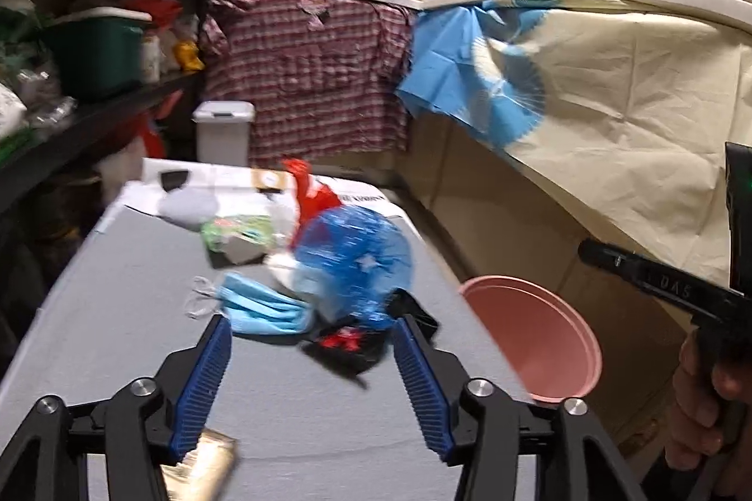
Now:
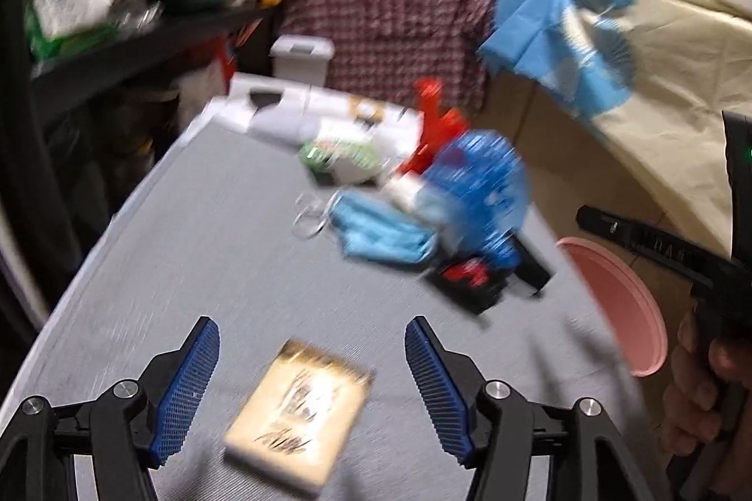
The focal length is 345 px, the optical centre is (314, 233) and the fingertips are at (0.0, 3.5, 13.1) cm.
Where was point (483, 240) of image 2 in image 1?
[355, 308]
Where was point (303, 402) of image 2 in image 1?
[188, 465]
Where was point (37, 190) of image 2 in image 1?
out of view
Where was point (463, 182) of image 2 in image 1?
[331, 255]
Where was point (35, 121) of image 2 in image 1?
out of view
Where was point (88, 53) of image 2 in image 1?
[8, 163]
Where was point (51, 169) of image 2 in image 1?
out of view
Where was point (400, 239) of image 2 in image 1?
[278, 315]
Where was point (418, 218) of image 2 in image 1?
[294, 294]
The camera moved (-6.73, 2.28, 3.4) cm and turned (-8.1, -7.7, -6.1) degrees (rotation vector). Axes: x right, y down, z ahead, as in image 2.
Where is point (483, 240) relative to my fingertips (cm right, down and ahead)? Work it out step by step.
Same point in image 1: (355, 308)
Lens distortion: too large to triangulate
Estimated depth ≈ 25.8 cm
Right of the camera ≈ 13.8 cm
Down from the camera ≈ 0.6 cm
Offset = (right, down, depth) - fingertips = (13.8, 0.6, 25.8) - (0.0, 3.5, 13.1) = (13.8, -2.9, 12.7) cm
Between the fingers? no
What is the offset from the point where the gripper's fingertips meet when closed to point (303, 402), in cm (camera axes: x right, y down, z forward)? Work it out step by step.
Same point in image 1: (188, 465)
Lens distortion: too large to triangulate
Estimated depth ≈ 15.4 cm
Right of the camera ≈ -0.5 cm
Down from the camera ≈ 8.2 cm
Offset = (right, down, depth) - fingertips = (-0.5, 8.2, 15.4) - (0.0, 3.5, 13.1) = (-0.5, 4.7, 2.3) cm
Between the fingers? no
